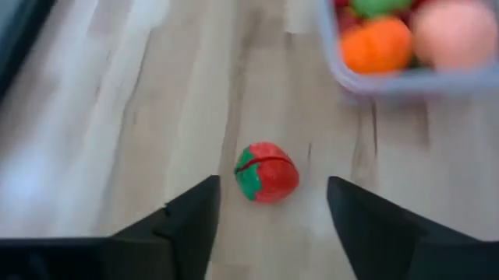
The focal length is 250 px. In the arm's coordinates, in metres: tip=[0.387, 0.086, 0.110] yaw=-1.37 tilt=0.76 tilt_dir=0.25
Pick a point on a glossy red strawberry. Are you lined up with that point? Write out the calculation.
Glossy red strawberry: at (266, 171)
Where the gripper would land if it went straight down: (270, 217)
Gap right in the image ≈ -0.003 m
Gap up in the image ≈ 0.025 m
Image right, in the arm's axes = (cos(yaw), sin(yaw)) = (cos(-1.37), sin(-1.37)) = (0.199, -0.980)
Image up, in the arm's axes = (-sin(yaw), cos(yaw)) = (0.980, 0.199)
Move = gap right × image right + gap up × image up = -0.003 × (0.199, -0.980) + 0.025 × (0.980, 0.199) = (0.024, 0.008) m
Goal = tip + move = (0.387, 0.086) + (0.024, 0.008) = (0.411, 0.094) m
Length of the move = √(0.024² + 0.008²) = 0.025 m
Lined up (within 0.02 m)? 0.025 ≥ 0.02, so no
